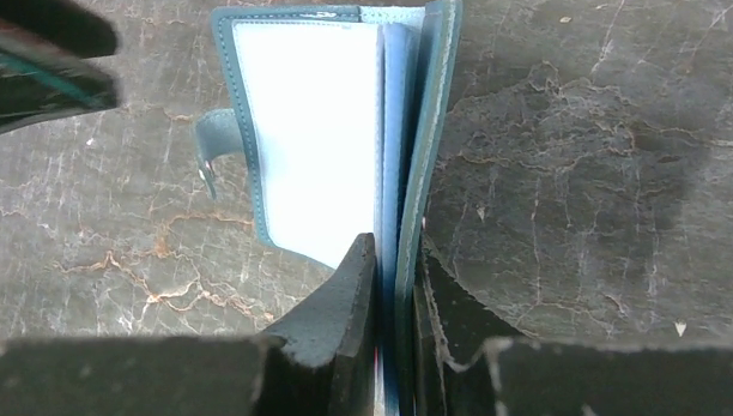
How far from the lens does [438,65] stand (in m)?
0.099

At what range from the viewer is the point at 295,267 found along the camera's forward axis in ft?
0.759

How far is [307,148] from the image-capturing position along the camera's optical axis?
196 mm

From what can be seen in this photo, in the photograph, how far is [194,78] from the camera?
289 millimetres

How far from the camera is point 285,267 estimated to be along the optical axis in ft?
0.770

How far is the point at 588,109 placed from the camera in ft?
0.558

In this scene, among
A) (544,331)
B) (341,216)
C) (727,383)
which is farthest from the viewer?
(341,216)

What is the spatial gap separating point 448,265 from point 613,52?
94 millimetres

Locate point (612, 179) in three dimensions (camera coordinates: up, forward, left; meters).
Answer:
(0.009, 0.163, -0.080)

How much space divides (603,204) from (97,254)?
0.922 ft

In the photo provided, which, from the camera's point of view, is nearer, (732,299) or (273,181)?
(732,299)

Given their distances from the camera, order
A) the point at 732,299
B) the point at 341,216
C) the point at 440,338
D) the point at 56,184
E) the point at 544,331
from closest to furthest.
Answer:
the point at 440,338, the point at 732,299, the point at 544,331, the point at 341,216, the point at 56,184

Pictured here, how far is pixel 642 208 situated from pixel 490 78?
0.072m

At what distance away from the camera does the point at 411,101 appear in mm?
105

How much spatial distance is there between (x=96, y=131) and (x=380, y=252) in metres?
0.290

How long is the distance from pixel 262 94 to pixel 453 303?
0.129 m

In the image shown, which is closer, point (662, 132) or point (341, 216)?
point (662, 132)

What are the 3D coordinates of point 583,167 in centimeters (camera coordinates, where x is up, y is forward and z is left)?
(1.4, 16.9, -7.3)

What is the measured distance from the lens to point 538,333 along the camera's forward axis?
0.171 m

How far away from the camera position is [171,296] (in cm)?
27.4

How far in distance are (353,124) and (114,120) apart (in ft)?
0.697

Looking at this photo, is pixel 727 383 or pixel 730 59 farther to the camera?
pixel 730 59

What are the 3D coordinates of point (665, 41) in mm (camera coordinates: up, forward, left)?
(54, 159, -97)
